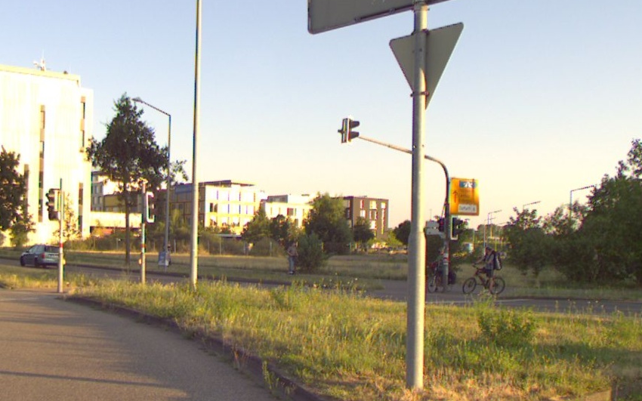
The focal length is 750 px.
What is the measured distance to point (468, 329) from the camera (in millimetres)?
12481

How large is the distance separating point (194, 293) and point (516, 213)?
58.6m

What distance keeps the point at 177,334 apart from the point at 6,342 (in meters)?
2.80

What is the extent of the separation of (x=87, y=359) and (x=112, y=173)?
44712mm

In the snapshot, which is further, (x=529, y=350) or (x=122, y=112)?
(x=122, y=112)

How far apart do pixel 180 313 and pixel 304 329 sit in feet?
12.4

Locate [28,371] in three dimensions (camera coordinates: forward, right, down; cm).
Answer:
(857, -354, 198)

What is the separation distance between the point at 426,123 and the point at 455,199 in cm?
2510

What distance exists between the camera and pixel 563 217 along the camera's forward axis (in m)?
38.1

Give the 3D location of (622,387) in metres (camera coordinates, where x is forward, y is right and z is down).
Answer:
(8.21, 3.03, 1.86)

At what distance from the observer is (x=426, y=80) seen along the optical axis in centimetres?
747

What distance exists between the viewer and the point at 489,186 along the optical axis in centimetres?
3361

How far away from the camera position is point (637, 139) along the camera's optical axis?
1549 inches

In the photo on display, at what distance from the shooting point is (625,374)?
860 cm

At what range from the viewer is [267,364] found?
7.84 metres

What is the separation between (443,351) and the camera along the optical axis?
952 cm

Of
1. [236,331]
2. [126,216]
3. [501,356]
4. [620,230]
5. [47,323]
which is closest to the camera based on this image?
[501,356]

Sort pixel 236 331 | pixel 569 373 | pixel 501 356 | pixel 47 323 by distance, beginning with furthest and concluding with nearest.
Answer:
pixel 47 323 → pixel 236 331 → pixel 501 356 → pixel 569 373

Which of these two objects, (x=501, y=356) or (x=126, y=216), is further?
(x=126, y=216)

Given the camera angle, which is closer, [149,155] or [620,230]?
[620,230]

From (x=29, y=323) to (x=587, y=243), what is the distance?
29493 mm

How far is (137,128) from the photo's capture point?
157 ft

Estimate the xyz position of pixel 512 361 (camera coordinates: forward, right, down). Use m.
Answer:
(8.55, 2.04, 1.69)
